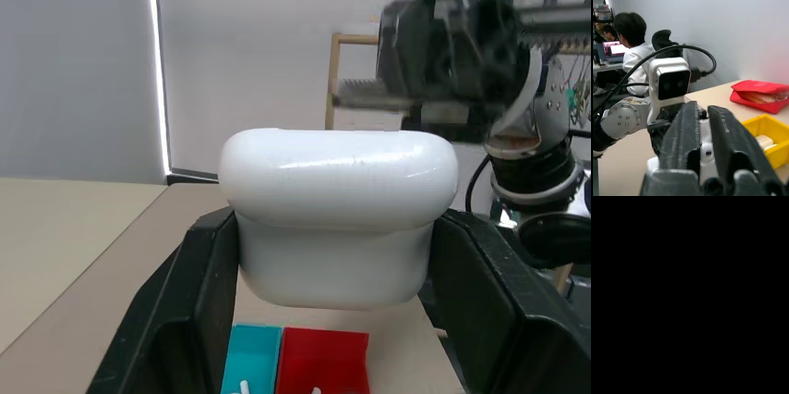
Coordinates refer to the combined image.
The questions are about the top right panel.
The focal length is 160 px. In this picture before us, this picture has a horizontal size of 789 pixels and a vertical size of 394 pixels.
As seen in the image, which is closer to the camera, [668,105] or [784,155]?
[668,105]

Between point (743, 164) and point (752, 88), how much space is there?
0.658 m

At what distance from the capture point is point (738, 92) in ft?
2.281

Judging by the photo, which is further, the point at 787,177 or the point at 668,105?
the point at 787,177

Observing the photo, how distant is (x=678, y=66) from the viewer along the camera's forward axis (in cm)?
20.3

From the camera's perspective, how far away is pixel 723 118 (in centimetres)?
7.8

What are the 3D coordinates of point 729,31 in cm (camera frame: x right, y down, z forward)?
(23.1, -39.3, 94.4)

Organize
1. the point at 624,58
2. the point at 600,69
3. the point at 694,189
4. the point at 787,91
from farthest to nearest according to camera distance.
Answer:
the point at 600,69, the point at 624,58, the point at 787,91, the point at 694,189

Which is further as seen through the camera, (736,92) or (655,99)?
(736,92)

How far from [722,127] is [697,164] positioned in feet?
0.067

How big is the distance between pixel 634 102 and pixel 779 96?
21.70 inches

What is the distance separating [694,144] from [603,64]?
6.436 feet

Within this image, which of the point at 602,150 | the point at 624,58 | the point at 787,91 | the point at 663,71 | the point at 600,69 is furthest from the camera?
the point at 600,69

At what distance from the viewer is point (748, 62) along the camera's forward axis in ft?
2.886

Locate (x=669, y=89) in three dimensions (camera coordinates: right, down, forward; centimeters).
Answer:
(-2.7, -1.1, 20.5)

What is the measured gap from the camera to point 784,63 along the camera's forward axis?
0.717 m

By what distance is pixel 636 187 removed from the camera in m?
0.341

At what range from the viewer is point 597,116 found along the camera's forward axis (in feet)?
0.911

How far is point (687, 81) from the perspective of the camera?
21.0cm

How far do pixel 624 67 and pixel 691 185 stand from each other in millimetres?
1111

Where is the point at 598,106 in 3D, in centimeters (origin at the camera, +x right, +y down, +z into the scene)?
(-15.5, 1.4, 26.9)

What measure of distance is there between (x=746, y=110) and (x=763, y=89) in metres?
0.103

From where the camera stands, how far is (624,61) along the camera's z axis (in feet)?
3.460
